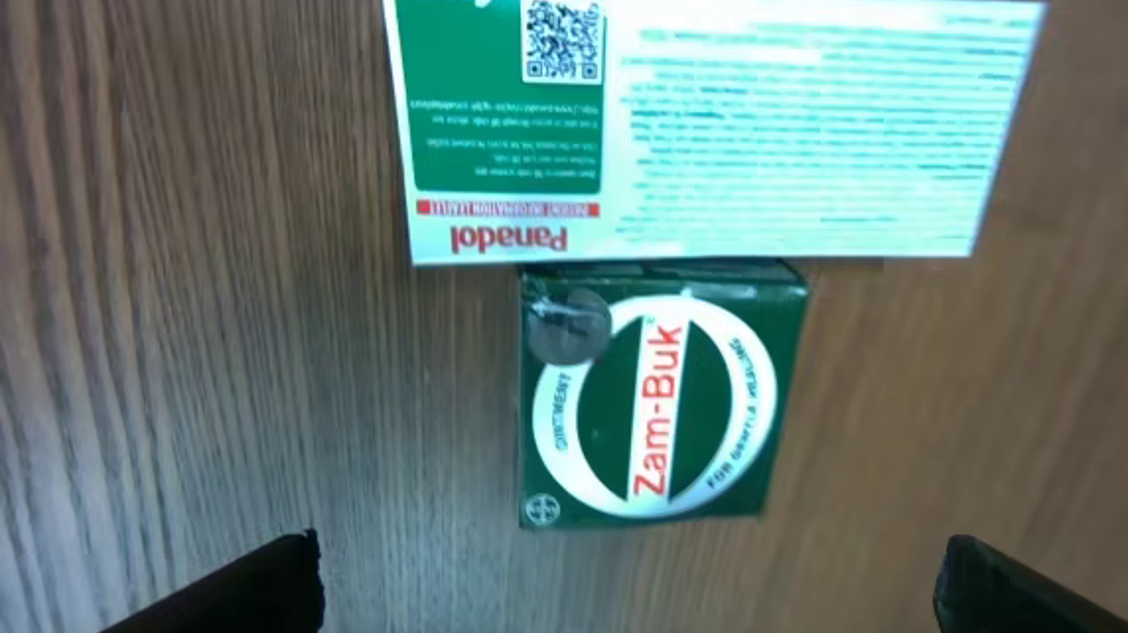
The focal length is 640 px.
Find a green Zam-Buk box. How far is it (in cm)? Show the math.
Pixel: (659, 340)
Opposite edges: (523, 395), (787, 395)
Apparent size = 787 - 523 = 264 px
Physical size: about 6.1 cm
Depth = focal length * physical size / apparent size = 640 * 6.1 / 264 = 14.8 cm
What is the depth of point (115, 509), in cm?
15.7
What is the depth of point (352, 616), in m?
0.184
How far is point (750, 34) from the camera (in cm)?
11.4
